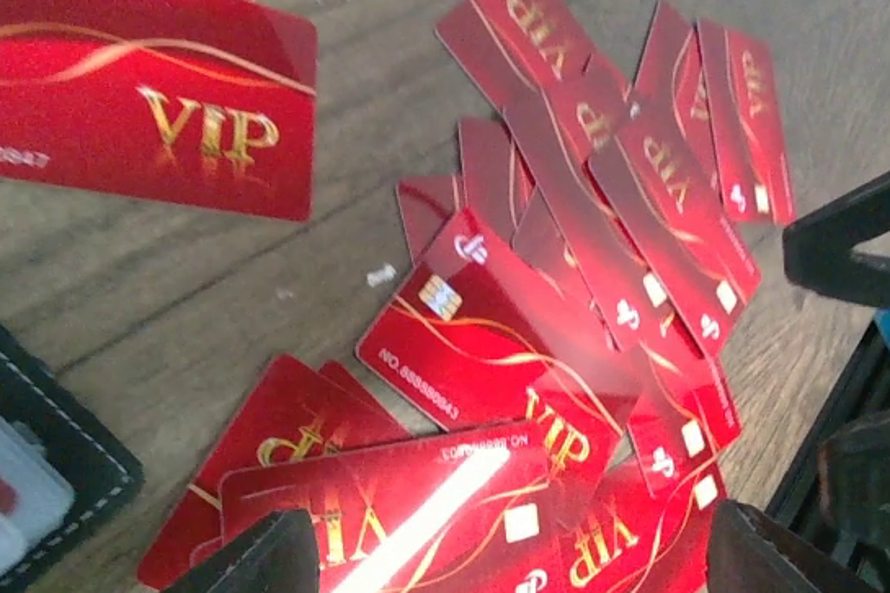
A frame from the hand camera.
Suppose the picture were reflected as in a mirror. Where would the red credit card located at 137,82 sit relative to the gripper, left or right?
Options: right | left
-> right
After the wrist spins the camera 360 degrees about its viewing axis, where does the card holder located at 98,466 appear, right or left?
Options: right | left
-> left
